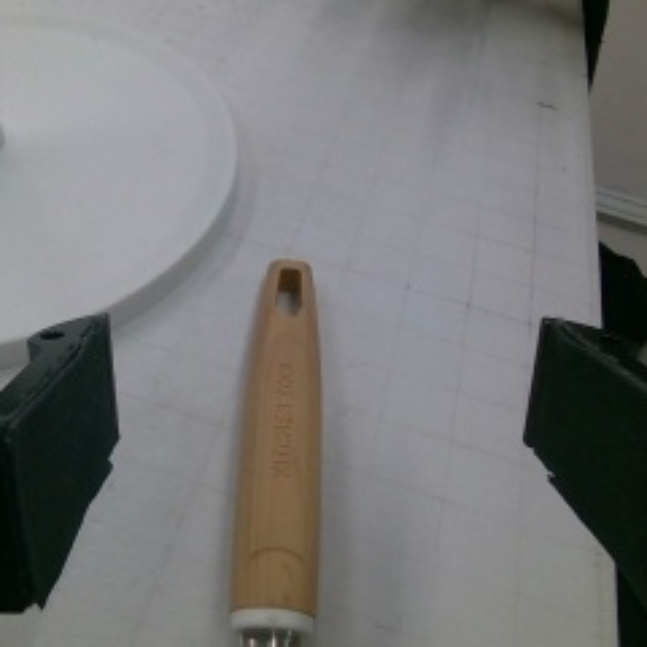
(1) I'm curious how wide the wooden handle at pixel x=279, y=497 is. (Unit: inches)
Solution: Looks like 0.8 inches.
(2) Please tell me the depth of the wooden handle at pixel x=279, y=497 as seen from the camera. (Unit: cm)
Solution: Estimated at 15.1 centimeters.
